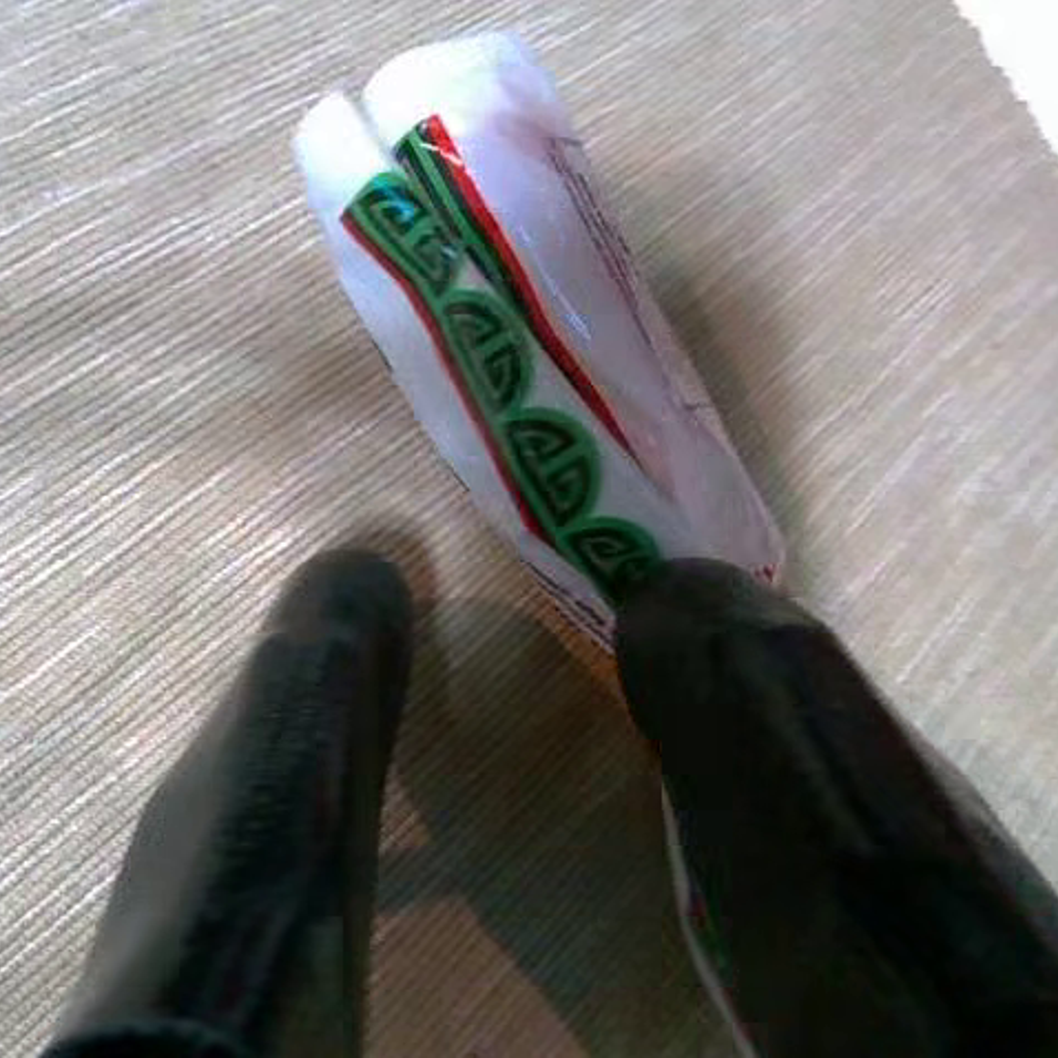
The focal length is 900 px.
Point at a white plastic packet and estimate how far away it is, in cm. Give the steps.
Location: (485, 271)
Endpoints: (388, 64), (643, 575)
Span in pixels = sqrt((643 - 388)^2 + (575 - 64)^2) = 571 px
Physical span: about 7.0 cm
Distance = focal length * physical span / span in pixels = 900 * 7.0 / 571 = 11.0 cm
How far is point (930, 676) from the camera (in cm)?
12.7
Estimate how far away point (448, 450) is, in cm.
11.1
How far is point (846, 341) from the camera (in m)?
0.138
